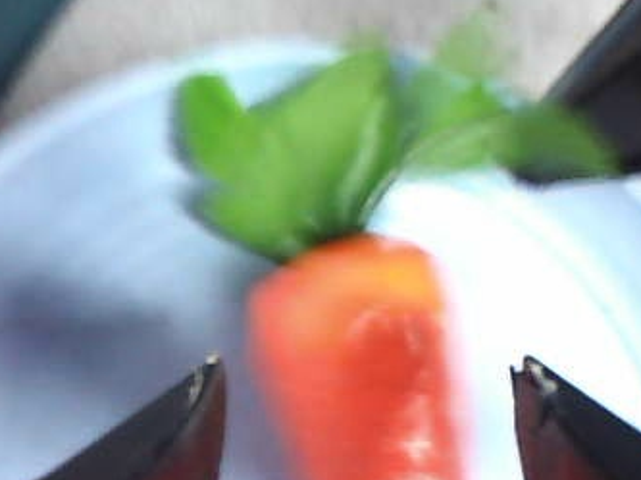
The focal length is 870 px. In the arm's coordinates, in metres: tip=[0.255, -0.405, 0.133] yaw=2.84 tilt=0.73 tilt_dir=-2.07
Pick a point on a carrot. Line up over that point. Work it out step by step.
Carrot: pixel (368, 463)
Going straight down, the gripper lands at: (303, 453)
Gap right in the image: about -0.002 m
Gap up in the image: about -0.012 m
Image right, in the arm's axes = (cos(yaw), sin(yaw)) = (cos(2.84), sin(2.84)) = (-0.955, 0.297)
Image up, in the arm's axes = (-sin(yaw), cos(yaw)) = (-0.297, -0.955)
Move = gap right * image right + gap up * image up = -0.002 * (-0.955, 0.297) + (-0.012) * (-0.297, -0.955) = (0.005, 0.011) m
New position = tip + move = (0.255, -0.405) + (0.005, 0.011) = (0.260, -0.394) m
Length of the move = sqrt(0.005^2 + 0.011^2) = 0.012 m
Lined up before moving (within 0.02 m)? 0.012 < 0.02, so yes
